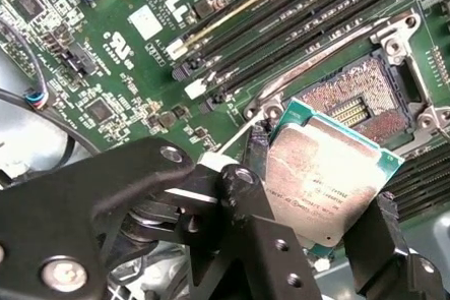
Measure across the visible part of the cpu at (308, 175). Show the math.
True size ~ 4.1 cm
Endpoints: (267, 151), (365, 208)
Apparent size = sqrt((365 - 267)**2 + (208 - 151)**2) = 113 px
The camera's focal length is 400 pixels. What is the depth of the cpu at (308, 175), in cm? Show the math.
Depth = focal length * true size / apparent size = 400 * 4.1 / 113 = 14.5 cm
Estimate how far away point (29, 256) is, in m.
0.06
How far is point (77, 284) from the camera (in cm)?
6.2
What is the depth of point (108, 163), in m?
0.09
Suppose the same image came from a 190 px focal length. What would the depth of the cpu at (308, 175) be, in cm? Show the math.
Depth = focal length * true size / apparent size = 190 * 4.1 / 113 = 6.9 cm
